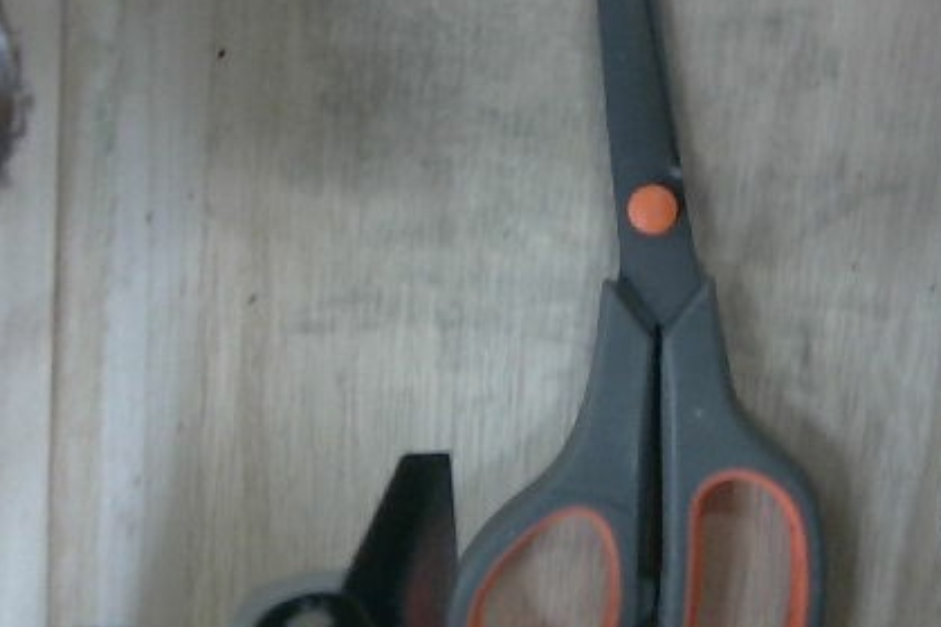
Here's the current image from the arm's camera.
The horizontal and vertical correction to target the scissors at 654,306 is 0.5 cm to the left and 3.1 cm up.
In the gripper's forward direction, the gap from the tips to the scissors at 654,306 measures 4.6 cm.
